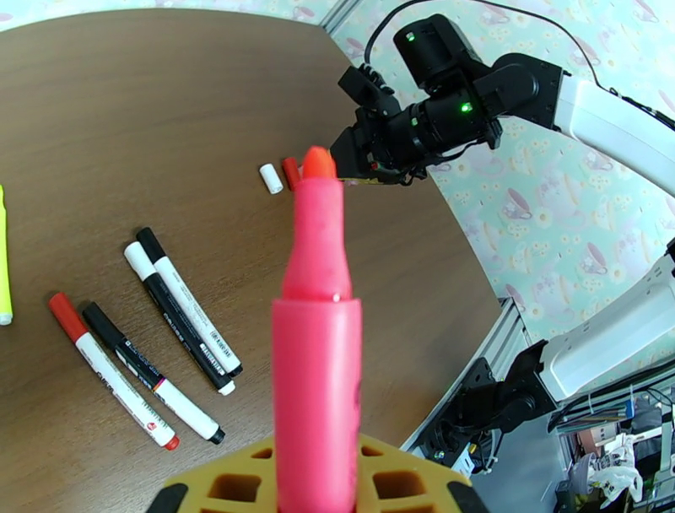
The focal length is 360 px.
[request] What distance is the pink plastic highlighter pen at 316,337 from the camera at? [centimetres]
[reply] The camera is 4.9 centimetres from the pink plastic highlighter pen at 316,337.
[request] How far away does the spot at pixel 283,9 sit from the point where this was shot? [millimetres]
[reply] It's roughly 591 millimetres from the lens.
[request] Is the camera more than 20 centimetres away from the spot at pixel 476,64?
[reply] Yes.
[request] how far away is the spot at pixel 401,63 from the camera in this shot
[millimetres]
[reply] Looks like 642 millimetres.
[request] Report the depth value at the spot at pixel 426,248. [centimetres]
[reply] Roughly 51.1 centimetres from the viewpoint.
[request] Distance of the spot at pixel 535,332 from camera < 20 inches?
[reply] No.
